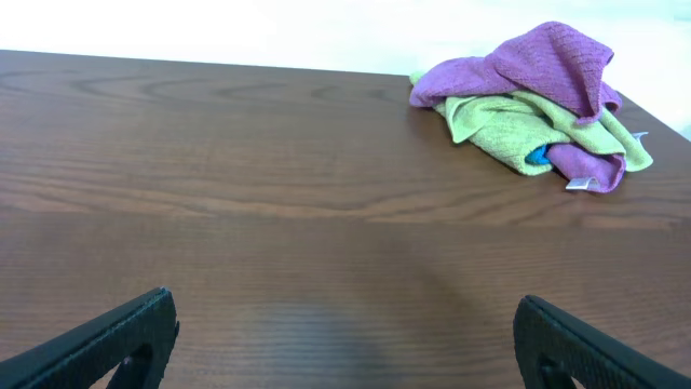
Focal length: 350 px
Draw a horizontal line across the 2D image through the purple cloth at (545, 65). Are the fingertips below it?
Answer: Yes
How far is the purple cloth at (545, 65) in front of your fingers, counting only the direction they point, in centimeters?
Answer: Roughly 33.8 cm
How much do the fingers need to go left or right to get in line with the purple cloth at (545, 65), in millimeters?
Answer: 222 mm to the right
